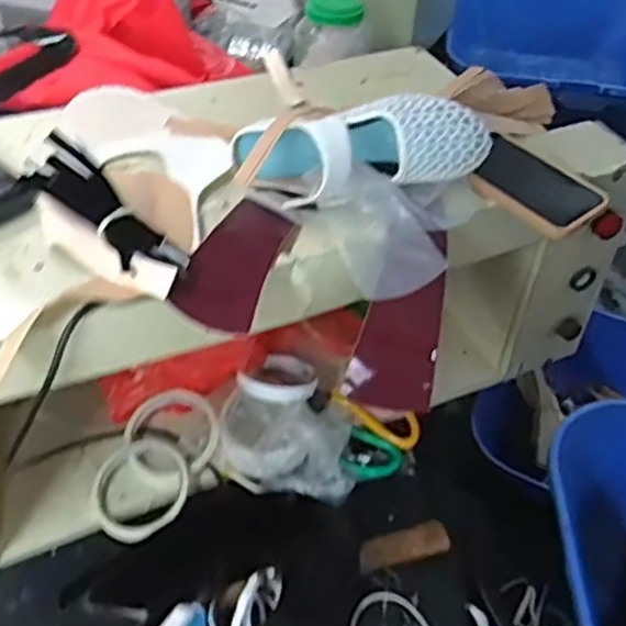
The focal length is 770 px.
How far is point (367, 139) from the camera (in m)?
0.60
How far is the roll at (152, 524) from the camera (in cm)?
72.3
